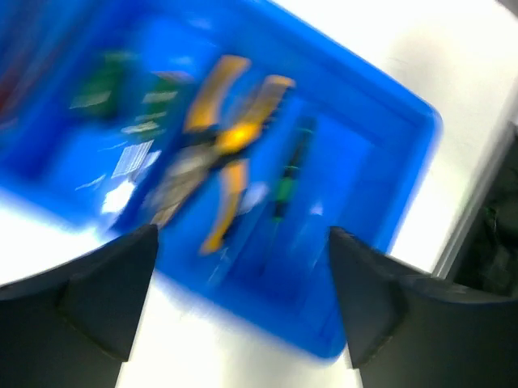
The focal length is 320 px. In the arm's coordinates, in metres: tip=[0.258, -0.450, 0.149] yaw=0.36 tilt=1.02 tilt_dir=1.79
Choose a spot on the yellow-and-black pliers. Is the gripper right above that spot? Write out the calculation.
Yellow-and-black pliers: pixel (211, 149)
Where the gripper would land: (215, 233)
Error right in the picture ≈ -0.006 m
Error up in the picture ≈ 0.066 m
Picture right, in the arm's axes = (cos(yaw), sin(yaw)) = (cos(0.36), sin(0.36)) = (0.936, 0.352)
Picture up, in the arm's axes = (-sin(yaw), cos(yaw)) = (-0.352, 0.936)
Move = error right * picture right + error up * picture up = -0.006 * (0.936, 0.352) + 0.066 * (-0.352, 0.936) = (-0.029, 0.060) m
Goal = tip + move = (0.258, -0.450) + (-0.029, 0.060) = (0.229, -0.390) m
Length of the move = sqrt((-0.029)^2 + 0.060^2) = 0.067 m
Lined up (within 0.02 m)? 0.067 >= 0.02, so no
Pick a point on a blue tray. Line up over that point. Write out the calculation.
Blue tray: pixel (375, 132)
Where the gripper would land: (215, 233)
Error right in the picture ≈ 0.135 m
Error up in the picture ≈ 0.088 m
Picture right, in the arm's axes = (cos(yaw), sin(yaw)) = (cos(0.36), sin(0.36)) = (0.936, 0.352)
Picture up, in the arm's axes = (-sin(yaw), cos(yaw)) = (-0.352, 0.936)
Move = error right * picture right + error up * picture up = 0.135 * (0.936, 0.352) + 0.088 * (-0.352, 0.936) = (0.095, 0.130) m
Goal = tip + move = (0.258, -0.450) + (0.095, 0.130) = (0.353, -0.320) m
Length of the move = sqrt(0.095^2 + 0.130^2) = 0.161 m
Lined up before the move (within 0.02 m)? 0.161 >= 0.02, so no
